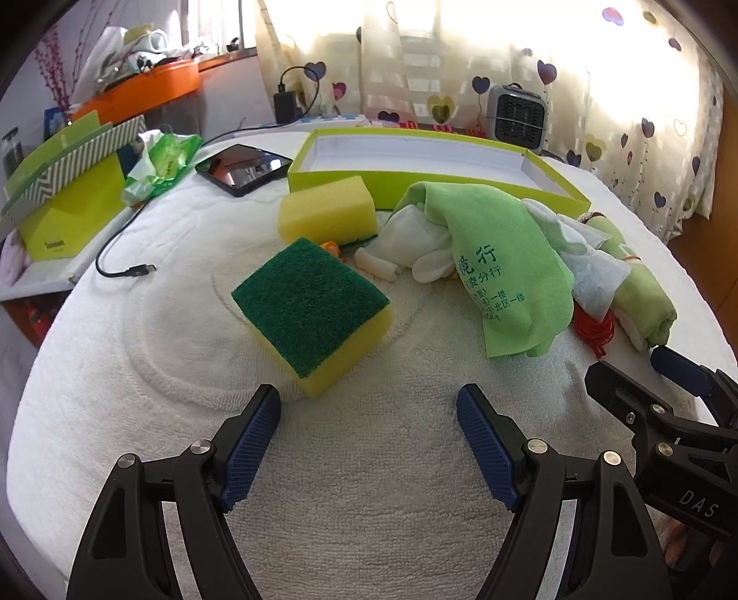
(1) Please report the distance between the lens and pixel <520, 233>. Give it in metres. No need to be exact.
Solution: About 0.11m.
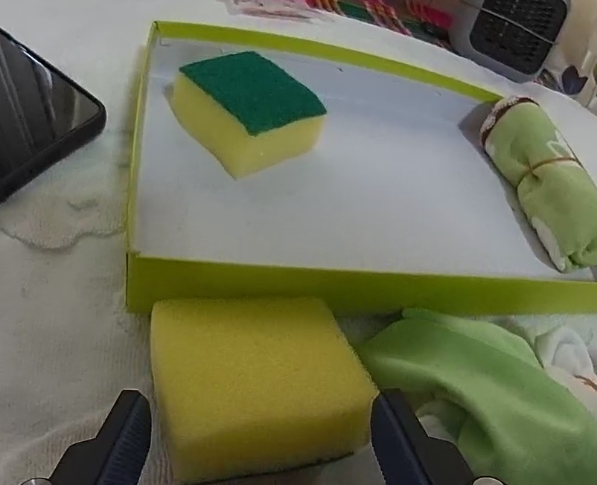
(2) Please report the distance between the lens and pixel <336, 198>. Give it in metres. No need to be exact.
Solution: About 0.21m.
